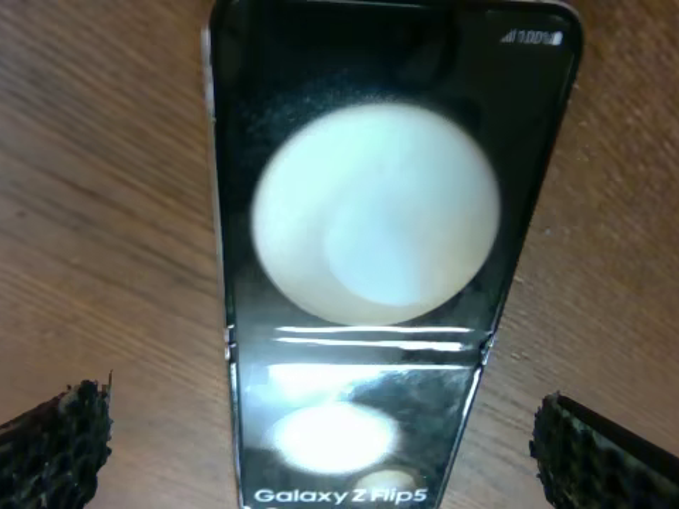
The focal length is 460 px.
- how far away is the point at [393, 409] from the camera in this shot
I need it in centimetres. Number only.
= 14.3
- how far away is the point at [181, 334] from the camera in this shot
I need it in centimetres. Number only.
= 13.4
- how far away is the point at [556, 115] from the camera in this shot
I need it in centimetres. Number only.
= 10.4
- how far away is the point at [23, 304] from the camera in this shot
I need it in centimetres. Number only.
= 12.6
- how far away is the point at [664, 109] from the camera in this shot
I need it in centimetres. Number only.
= 11.1
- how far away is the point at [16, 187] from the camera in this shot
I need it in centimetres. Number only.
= 11.0
